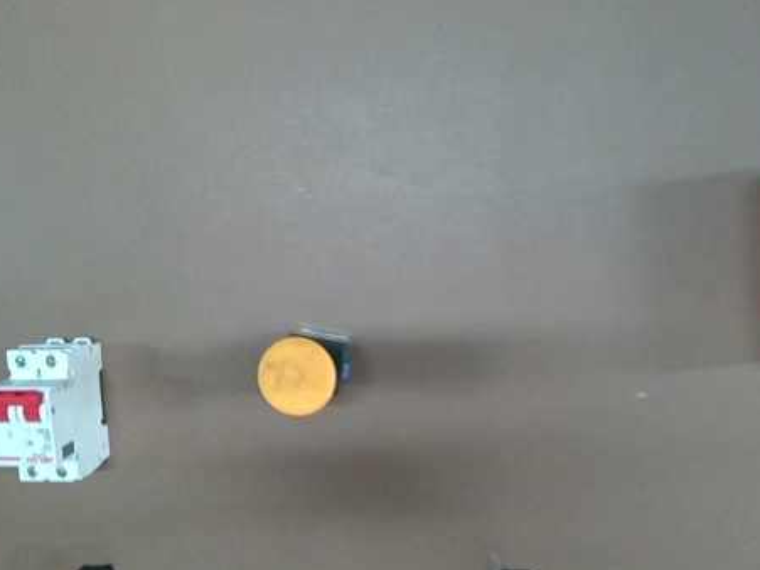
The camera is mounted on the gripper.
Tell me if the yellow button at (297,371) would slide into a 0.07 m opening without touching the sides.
Yes.
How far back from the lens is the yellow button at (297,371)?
Its depth is about 31.8 cm.
